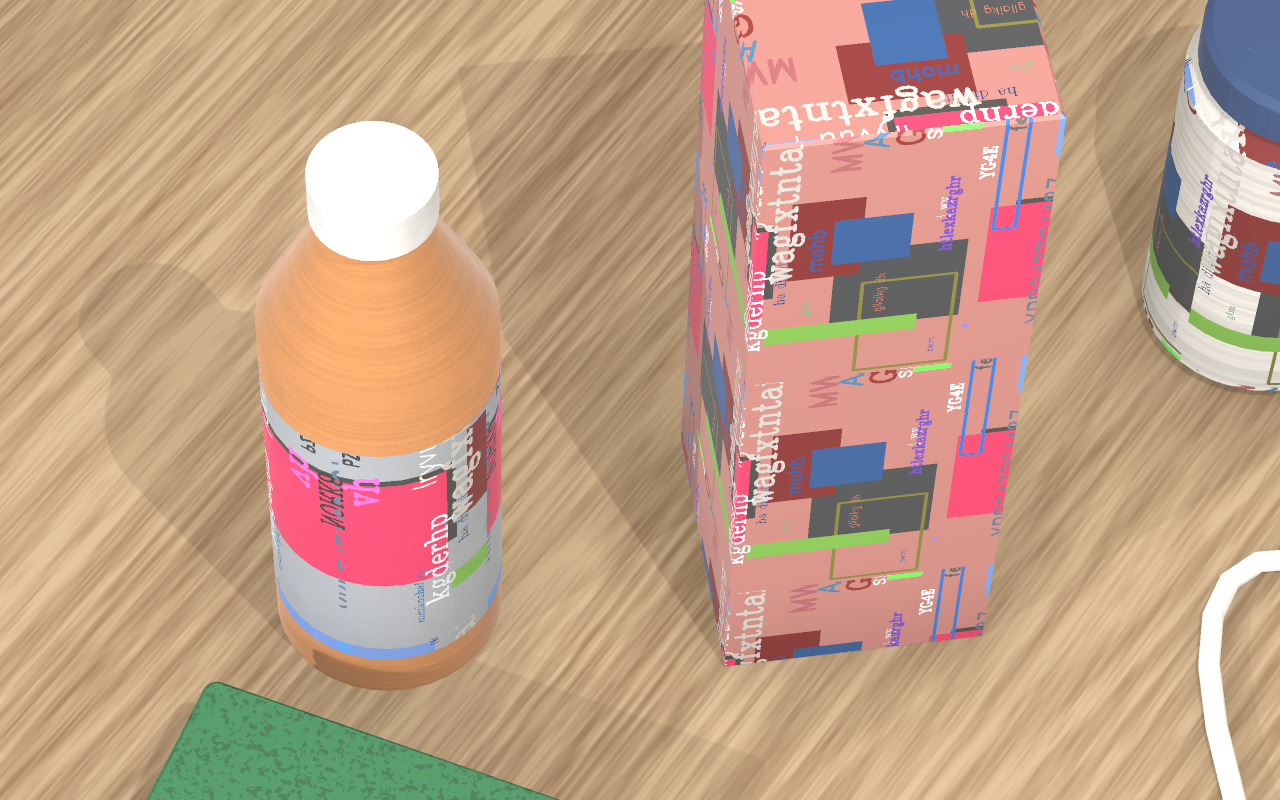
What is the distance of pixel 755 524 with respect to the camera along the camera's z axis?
3.554 ft

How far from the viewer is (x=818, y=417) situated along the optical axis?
105.0cm

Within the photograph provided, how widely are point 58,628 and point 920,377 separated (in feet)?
0.797

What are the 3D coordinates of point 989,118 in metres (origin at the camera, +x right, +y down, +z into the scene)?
(0.076, -0.061, 0.968)

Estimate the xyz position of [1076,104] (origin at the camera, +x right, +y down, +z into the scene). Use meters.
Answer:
(0.122, -0.082, 1.245)

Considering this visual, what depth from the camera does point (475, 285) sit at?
1036mm

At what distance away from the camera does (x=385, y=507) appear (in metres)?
1.061

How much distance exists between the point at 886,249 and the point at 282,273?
142 mm

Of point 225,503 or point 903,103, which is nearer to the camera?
point 903,103

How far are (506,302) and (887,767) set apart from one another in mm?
174

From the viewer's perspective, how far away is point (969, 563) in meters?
1.113

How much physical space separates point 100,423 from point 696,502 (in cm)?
15.9

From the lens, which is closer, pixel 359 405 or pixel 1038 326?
pixel 359 405

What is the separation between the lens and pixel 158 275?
3.948ft

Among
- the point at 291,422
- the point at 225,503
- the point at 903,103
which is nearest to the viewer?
the point at 903,103

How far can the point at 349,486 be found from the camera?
1.055 meters

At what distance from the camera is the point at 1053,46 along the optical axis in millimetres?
1257
